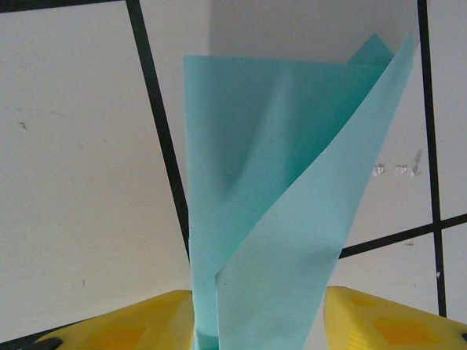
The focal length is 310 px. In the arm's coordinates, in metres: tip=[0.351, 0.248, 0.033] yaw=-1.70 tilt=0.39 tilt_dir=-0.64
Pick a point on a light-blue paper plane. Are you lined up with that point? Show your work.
Light-blue paper plane: at (286, 135)
Going straight down, the gripper lands at: (250, 289)
Gap right in the image ≈ 0.016 m
Gap up in the image ≈ 0.051 m
Image right, in the arm's axes = (cos(yaw), sin(yaw)) = (cos(-1.70), sin(-1.70)) = (-0.129, -0.992)
Image up, in the arm's axes = (-sin(yaw), cos(yaw)) = (0.992, -0.129)
Move = gap right · image right + gap up · image up = 0.016 · (-0.129, -0.992) + 0.051 · (0.992, -0.129) = (0.049, -0.022) m
New position = tip + move = (0.351, 0.248) + (0.049, -0.022) = (0.400, 0.226) m
Length of the move = √(0.049² + (-0.022)²) = 0.054 m
Lined up (within 0.02 m)? 0.054 ≥ 0.02, so no
